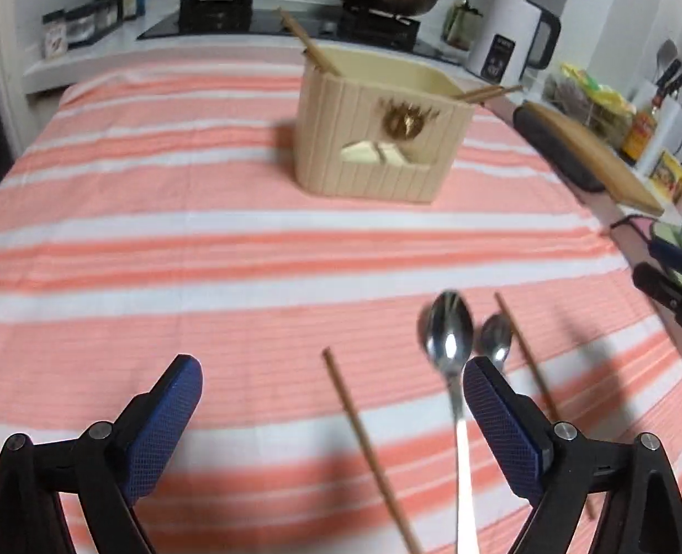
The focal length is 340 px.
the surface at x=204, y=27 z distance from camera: 547 mm
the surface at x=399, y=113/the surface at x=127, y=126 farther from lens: The surface at x=127, y=126
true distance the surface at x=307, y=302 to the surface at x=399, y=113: 177 mm
